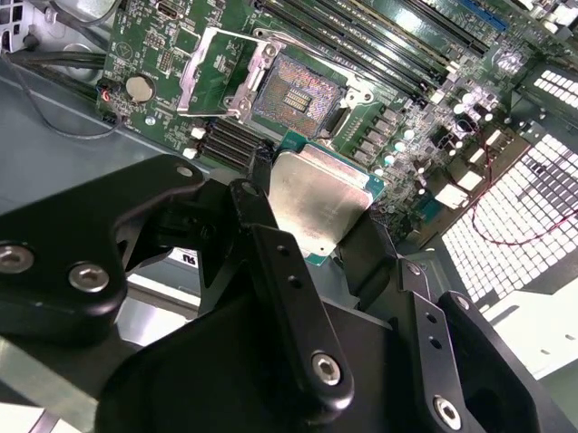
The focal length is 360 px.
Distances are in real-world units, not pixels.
**Question:** How far is point <376, 275> from point <476, 225>?
**Answer:** around 19.4 centimeters

**Question:** How far is point <526, 104> from point <489, 327>?
**Answer:** around 24.3 centimeters

**Question:** How far is point <553, 155> from point <146, 120>?
**Answer:** around 30.6 centimeters

